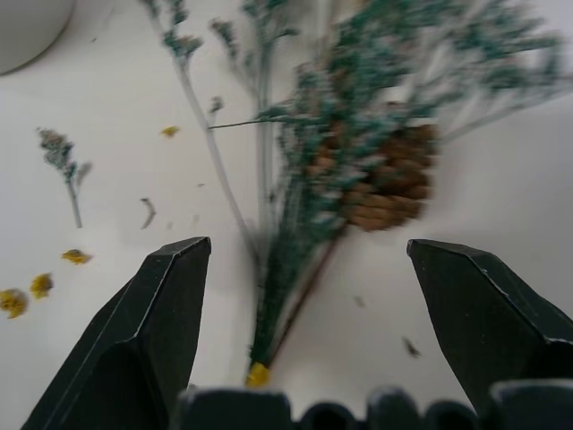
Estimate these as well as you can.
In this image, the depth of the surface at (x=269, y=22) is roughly 145 mm.
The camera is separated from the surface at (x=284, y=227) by 128 mm.
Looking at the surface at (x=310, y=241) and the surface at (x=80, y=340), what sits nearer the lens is the surface at (x=80, y=340).
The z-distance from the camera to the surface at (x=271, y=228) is 131 mm.
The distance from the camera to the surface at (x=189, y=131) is 140 mm.
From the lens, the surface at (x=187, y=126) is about 140 mm away.
